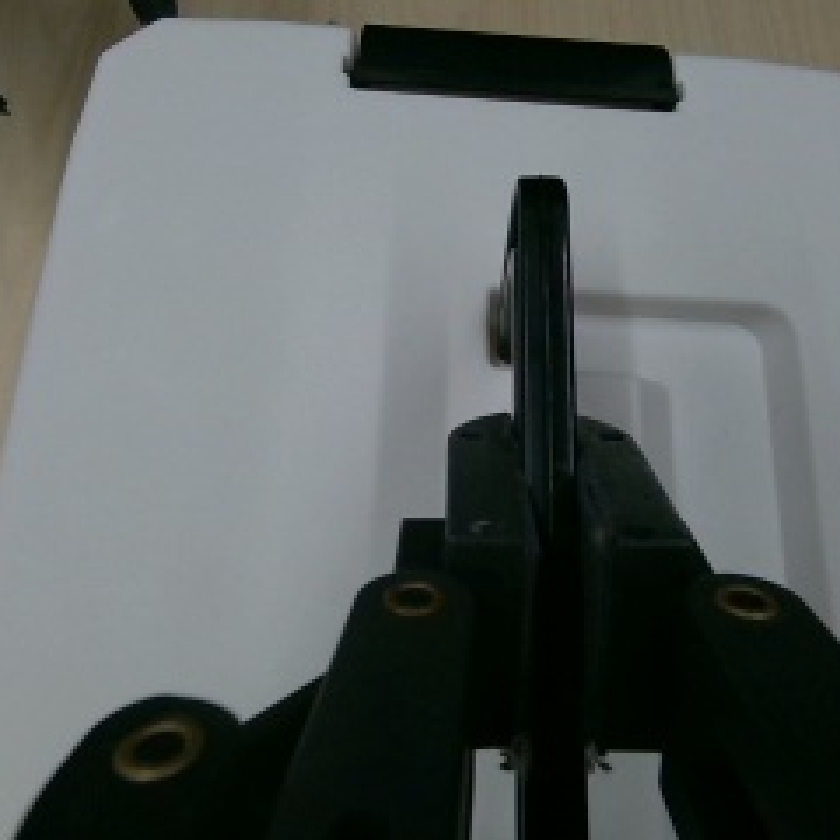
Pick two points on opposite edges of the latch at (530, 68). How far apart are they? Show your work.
Physical size ≈ 6.4 cm
Opposite edges: (352, 55), (673, 79)
Size in the image = √((673 − 352)² + (79 − 55)²) = 322 px
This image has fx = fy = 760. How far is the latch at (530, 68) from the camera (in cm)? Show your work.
Depth = focal length × physical size / size in the image = 760 × 6.4 / 322 = 15.1 cm
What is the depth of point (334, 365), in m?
0.121
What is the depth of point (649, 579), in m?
0.073
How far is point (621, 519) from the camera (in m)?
0.077
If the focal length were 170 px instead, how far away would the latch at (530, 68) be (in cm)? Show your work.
Depth = focal length × physical size / size in the image = 170 × 6.4 / 322 = 3.4 cm
